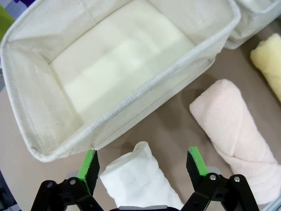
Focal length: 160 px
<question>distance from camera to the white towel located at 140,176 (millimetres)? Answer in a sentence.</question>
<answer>The white towel located at 140,176 lies at roughly 185 mm from the camera.</answer>
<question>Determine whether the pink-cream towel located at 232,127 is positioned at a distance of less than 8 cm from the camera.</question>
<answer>No.</answer>
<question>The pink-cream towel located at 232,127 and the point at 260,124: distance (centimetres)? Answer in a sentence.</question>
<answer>The pink-cream towel located at 232,127 and the point at 260,124 sit about 11.6 cm from each other.</answer>
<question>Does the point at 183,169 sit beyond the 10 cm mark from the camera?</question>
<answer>Yes.</answer>
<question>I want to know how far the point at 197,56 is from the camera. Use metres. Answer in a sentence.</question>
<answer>In this image, the depth of the point at 197,56 is roughly 0.146 m.</answer>
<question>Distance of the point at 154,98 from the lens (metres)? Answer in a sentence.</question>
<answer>From the lens, the point at 154,98 is about 0.203 m away.</answer>
